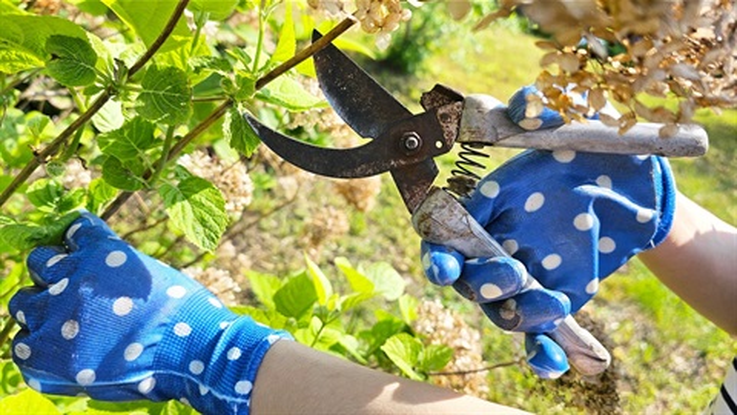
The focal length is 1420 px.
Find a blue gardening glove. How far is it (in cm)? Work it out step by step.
Location: (555, 232)
Opposite edges: (481, 303), (650, 156)
Size in pixels = √((650 - 481)² + (303 - 156)²) = 224 px
True size ≈ 10.4 cm
Depth = focal length × true size / size in pixels = 1420 × 10.4 / 224 = 65.9 cm
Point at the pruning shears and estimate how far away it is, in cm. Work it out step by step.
Location: (435, 140)
Opposite edges: (246, 117), (702, 154)
Size in pixels = √((702 - 246)² + (154 - 117)²) = 457 px
True size ≈ 20.4 cm
Depth = focal length × true size / size in pixels = 1420 × 20.4 / 457 = 63.4 cm
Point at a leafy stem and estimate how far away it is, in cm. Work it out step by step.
Location: (231, 103)
Opposite edges: (102, 214), (353, 20)
Size in pixels = √((353 - 102)² + (214 - 20)²) = 317 px
True size ≈ 13.8 cm
Depth = focal length × true size / size in pixels = 1420 × 13.8 / 317 = 61.8 cm
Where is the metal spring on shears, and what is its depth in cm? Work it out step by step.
Location: (467, 169)
Opposite edges: (456, 194), (476, 143)
Size in pixels = √((476 - 456)² + (194 - 143)²) = 55 px
True size ≈ 2.5 cm
Depth = focal length × true size / size in pixels = 1420 × 2.5 / 55 = 64.5 cm
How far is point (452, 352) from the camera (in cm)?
87.7
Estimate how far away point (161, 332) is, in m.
0.676
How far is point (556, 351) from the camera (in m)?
0.649
